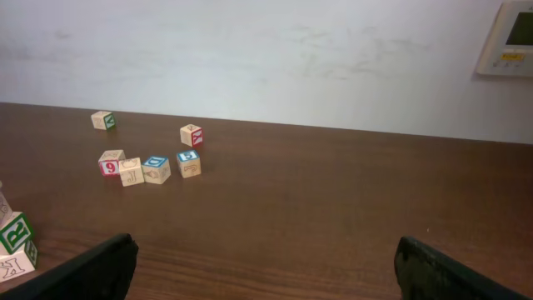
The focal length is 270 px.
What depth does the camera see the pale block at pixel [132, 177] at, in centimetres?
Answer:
about 40.5 centimeters
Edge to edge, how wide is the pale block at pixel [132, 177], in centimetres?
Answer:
about 3.0 centimeters
